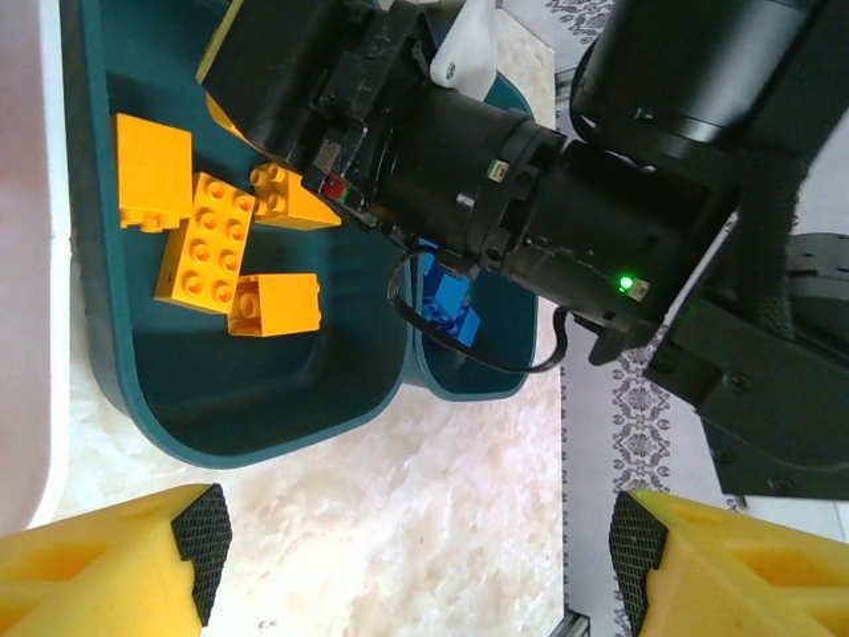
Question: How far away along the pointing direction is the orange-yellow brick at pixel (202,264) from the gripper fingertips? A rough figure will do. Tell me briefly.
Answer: The approach-axis offset between the TCP and the orange-yellow brick at pixel (202,264) is 17cm.

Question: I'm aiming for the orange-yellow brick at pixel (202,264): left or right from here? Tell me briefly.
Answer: From the hand's current position, the orange-yellow brick at pixel (202,264) is to the left.

